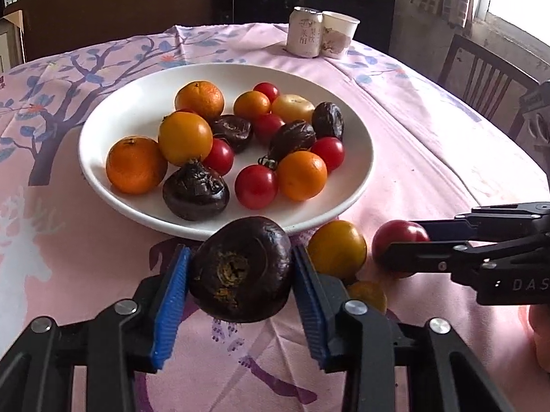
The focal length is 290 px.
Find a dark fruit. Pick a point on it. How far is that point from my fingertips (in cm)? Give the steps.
Where the fingertips would meet: pixel (239, 257), depth: about 13.1 cm
Dark fruit: pixel (242, 275), depth: about 10.6 cm
Forward = object depth - fingertip depth = 10.6 - 13.1 = -2.5 cm
Right of the fingertips: about 0.1 cm
Down from the fingertips: about 0.1 cm
Total distance = sqrt(forward^2 + right^2 + down^2) = sqrt((-2.5)^2 + 0.1^2 + 0.1^2) = 2.5 cm
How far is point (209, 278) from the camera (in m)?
0.107
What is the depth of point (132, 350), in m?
0.064
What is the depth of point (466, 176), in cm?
26.0
